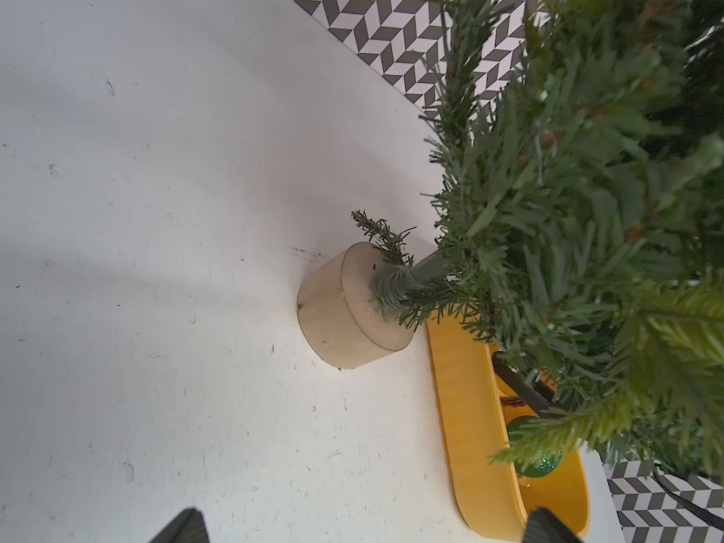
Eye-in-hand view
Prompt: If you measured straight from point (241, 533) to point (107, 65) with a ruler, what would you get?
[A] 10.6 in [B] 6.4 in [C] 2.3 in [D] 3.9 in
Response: A

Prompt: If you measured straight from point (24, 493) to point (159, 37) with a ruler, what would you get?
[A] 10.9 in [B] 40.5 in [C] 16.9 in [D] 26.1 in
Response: A

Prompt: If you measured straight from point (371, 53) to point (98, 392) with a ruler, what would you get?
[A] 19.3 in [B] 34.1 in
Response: A

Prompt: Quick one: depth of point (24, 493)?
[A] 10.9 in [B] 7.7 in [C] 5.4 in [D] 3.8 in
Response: C

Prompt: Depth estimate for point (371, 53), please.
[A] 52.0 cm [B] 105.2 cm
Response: A

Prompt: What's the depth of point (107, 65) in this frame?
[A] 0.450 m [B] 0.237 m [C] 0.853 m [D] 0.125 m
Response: B

